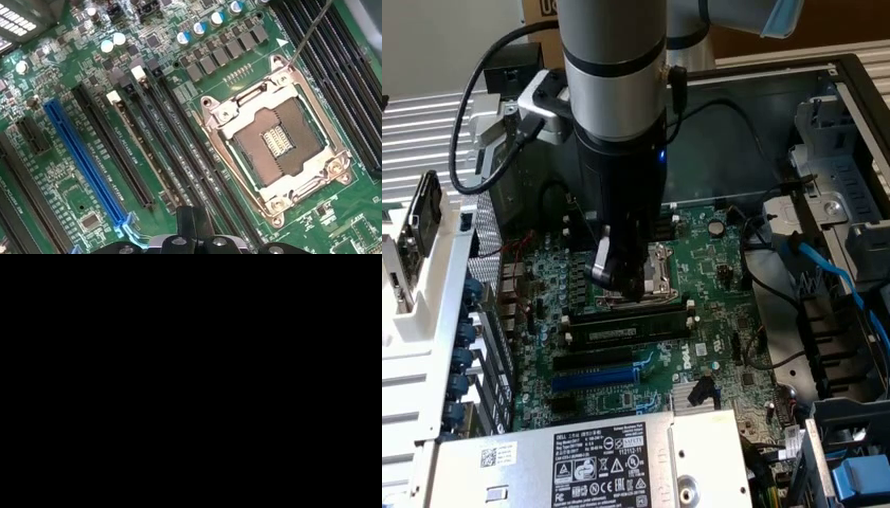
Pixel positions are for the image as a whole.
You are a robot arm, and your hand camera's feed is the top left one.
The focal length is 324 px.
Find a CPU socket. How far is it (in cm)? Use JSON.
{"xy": [275, 149], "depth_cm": 22.2}
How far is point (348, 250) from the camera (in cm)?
22.3
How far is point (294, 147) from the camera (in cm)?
22.3
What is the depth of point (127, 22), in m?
0.219
